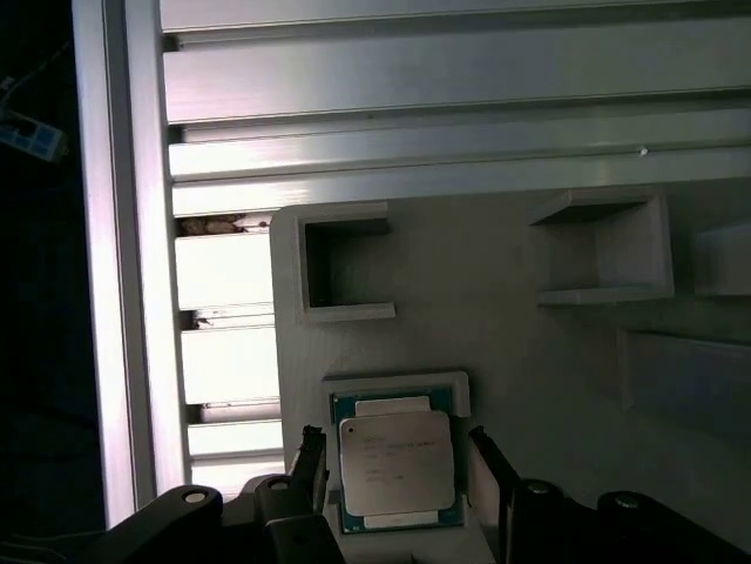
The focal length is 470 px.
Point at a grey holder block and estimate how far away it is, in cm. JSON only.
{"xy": [606, 237], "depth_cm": 18.4}
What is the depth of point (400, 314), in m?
0.192
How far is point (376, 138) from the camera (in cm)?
19.9
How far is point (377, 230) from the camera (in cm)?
18.2
